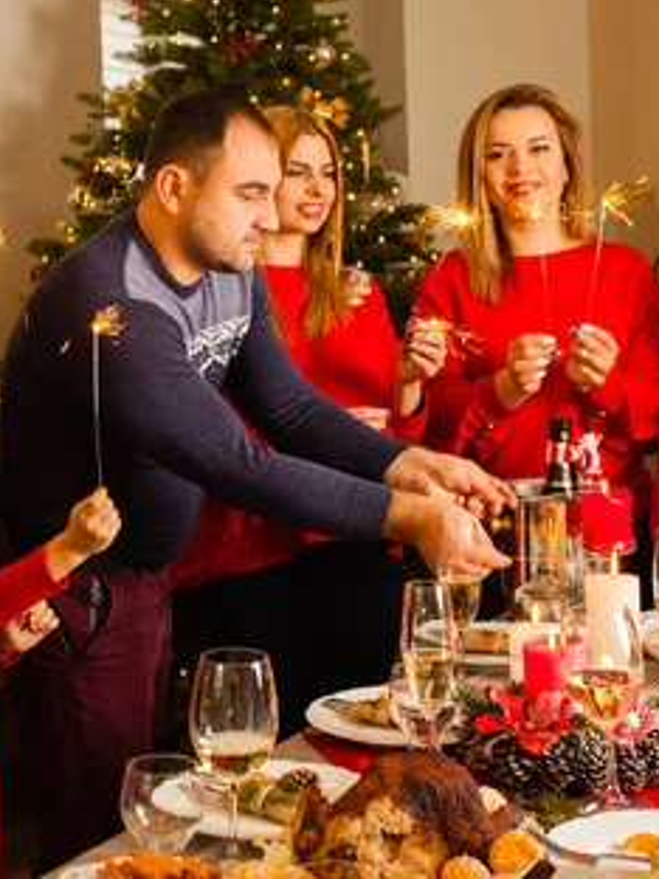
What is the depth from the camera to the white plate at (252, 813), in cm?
170.3
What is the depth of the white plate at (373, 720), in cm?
198.0
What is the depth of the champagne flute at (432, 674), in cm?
176.5
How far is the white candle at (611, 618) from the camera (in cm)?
198.5
